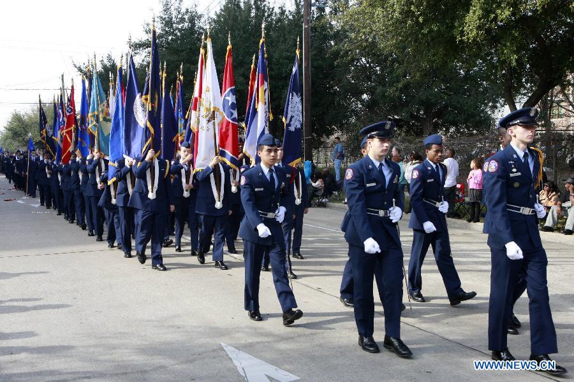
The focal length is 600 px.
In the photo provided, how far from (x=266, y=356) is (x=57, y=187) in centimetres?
1419

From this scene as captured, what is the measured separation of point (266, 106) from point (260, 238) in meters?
4.57

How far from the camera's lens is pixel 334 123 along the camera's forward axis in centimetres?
3072

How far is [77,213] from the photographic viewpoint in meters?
13.9

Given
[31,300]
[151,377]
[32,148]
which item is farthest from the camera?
[32,148]

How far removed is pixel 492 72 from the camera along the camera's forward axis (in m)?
16.7

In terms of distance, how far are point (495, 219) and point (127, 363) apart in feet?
10.7

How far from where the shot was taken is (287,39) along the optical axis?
95.9ft

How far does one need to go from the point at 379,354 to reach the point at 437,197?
247 centimetres

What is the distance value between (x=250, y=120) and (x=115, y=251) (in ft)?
11.1

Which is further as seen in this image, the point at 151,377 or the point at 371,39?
the point at 371,39

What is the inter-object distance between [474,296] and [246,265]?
2641 mm

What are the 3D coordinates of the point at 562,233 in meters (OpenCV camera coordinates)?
(5.53, 0.86, 11.98)

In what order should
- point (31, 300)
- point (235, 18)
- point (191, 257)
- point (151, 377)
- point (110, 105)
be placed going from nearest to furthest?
point (151, 377)
point (31, 300)
point (191, 257)
point (110, 105)
point (235, 18)

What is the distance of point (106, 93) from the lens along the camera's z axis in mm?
33469

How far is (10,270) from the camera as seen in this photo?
28.9 feet

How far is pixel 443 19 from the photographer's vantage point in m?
14.3

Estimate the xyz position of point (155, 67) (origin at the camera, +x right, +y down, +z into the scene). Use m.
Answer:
(-2.20, -2.06, 9.99)

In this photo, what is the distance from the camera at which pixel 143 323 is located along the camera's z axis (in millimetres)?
6055

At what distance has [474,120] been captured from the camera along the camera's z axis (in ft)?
93.7

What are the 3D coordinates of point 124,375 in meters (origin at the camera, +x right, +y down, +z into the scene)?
(-1.27, 1.44, 4.66)

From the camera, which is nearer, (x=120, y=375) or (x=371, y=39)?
(x=120, y=375)

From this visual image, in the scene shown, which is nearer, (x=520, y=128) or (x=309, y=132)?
(x=520, y=128)
